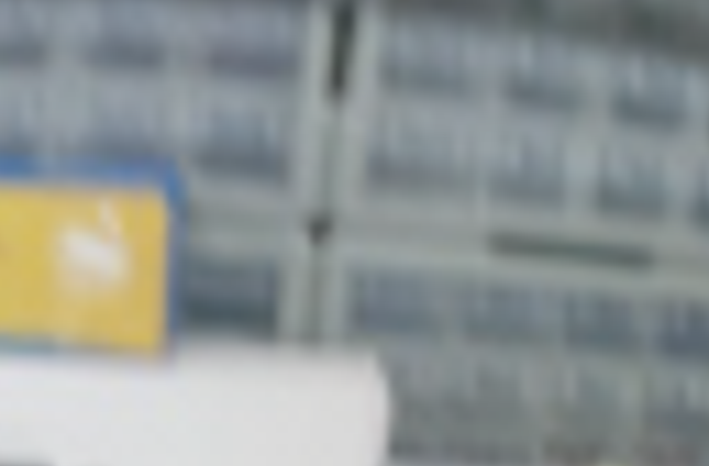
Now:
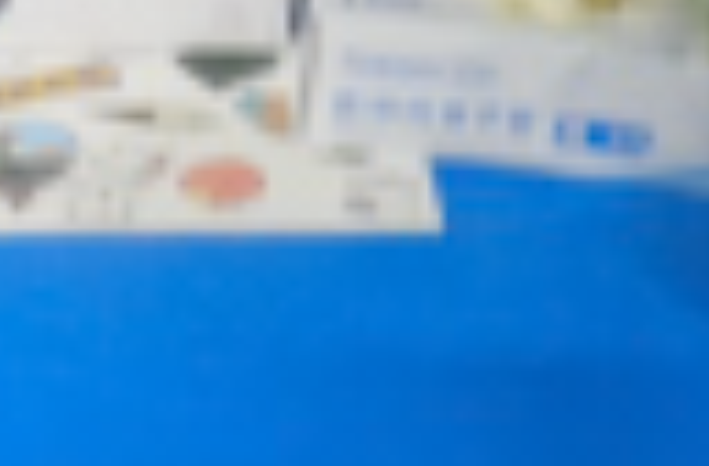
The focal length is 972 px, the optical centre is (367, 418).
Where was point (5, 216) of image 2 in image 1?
out of view
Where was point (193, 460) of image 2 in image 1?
out of view
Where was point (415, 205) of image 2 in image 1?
out of view
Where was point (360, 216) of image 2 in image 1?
out of view
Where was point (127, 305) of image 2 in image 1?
out of view
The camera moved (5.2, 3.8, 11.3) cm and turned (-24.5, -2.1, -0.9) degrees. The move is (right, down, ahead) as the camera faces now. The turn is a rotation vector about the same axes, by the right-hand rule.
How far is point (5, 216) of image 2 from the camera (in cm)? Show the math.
Same point in image 1: out of view, so can't triangulate
Depth ≈ 34.8 cm
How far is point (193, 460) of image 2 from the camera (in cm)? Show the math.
Same point in image 1: out of view, so can't triangulate
Depth ≈ 29.0 cm
